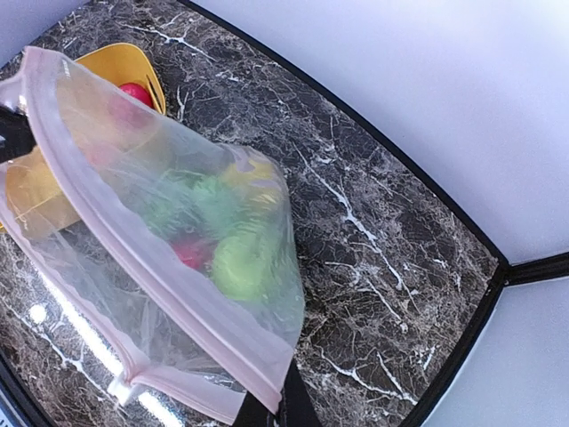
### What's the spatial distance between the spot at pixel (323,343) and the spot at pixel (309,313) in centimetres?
Roughly 4.7 cm

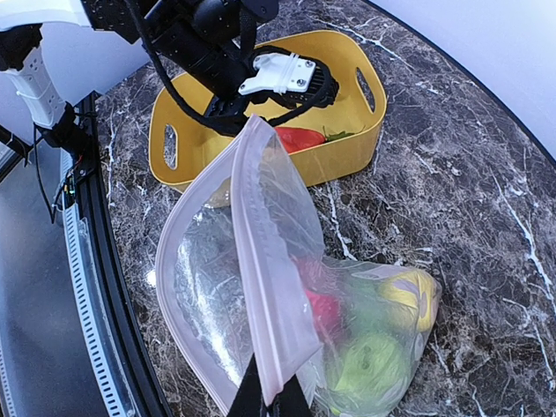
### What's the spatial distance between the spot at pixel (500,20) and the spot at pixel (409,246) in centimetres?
Roughly 39.6 cm

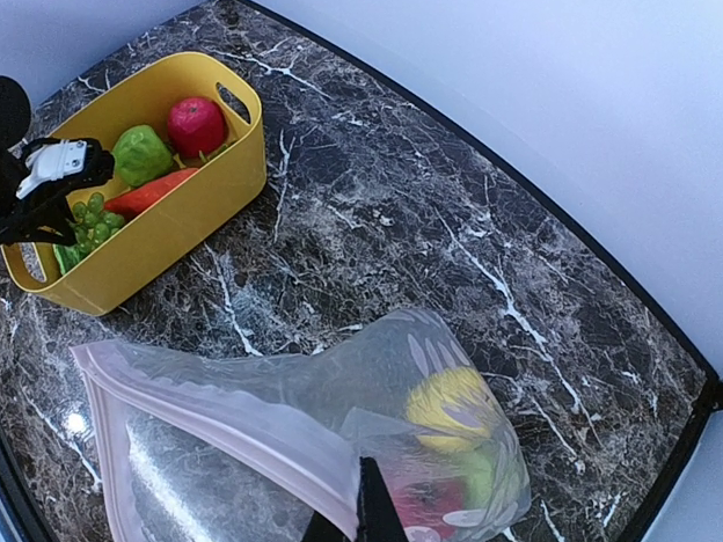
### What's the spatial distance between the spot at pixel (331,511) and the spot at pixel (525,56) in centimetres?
Roughly 46.4 cm

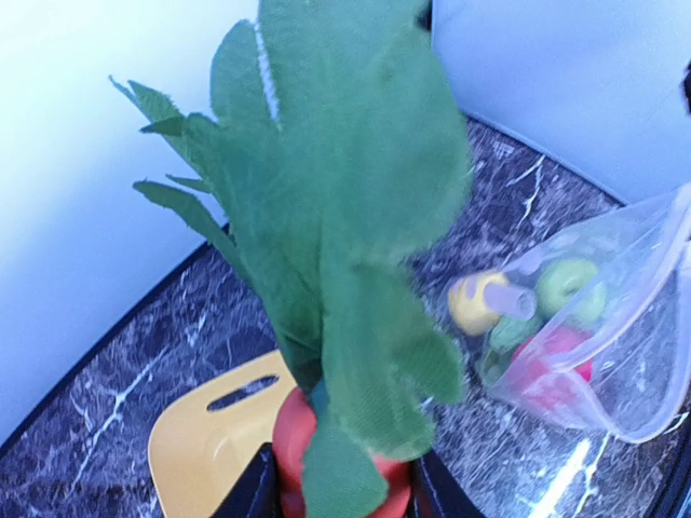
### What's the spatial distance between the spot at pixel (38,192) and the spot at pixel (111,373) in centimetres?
Roughly 26.7 cm

